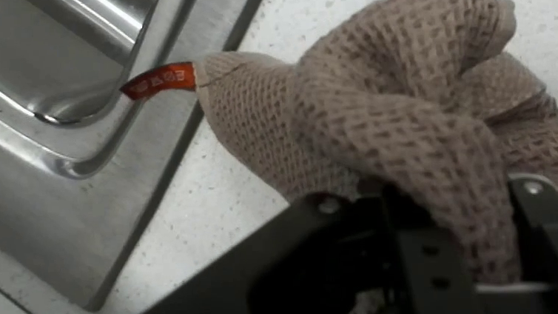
Can the camera see the sink right now? Reply YES or NO.
YES.

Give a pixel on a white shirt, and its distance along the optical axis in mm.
I can't tell, because I don't see any white shirt.

Say the depth of the surface at (505, 186). (Unit: mm) Roughly is fine. Tell me briefly.
The surface at (505, 186) appears at a camera distance of 119mm.

The surface at (189, 104) — depth? (Unit: mm) Roughly is fine. Answer in a sentence.
The camera's distance to the surface at (189, 104) comes out to 285mm.

Is there a red tag in view? Reply YES or NO.
YES.

